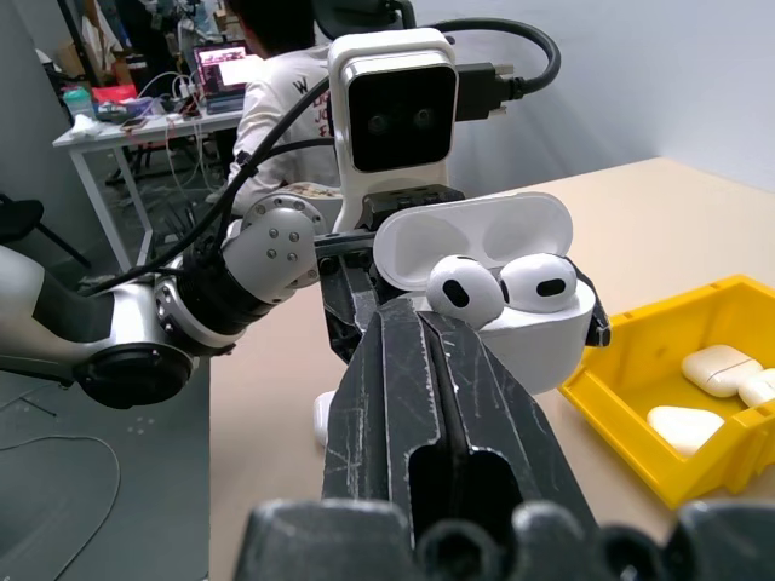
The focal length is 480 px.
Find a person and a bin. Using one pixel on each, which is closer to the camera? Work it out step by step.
Person: at (273, 97), depth: about 95.4 cm
Bin: at (679, 460), depth: about 26.8 cm
Depths: 26.8 < 95.4
Closer: bin
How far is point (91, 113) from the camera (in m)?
1.534
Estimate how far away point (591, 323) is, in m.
0.125
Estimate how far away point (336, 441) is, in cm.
6.1
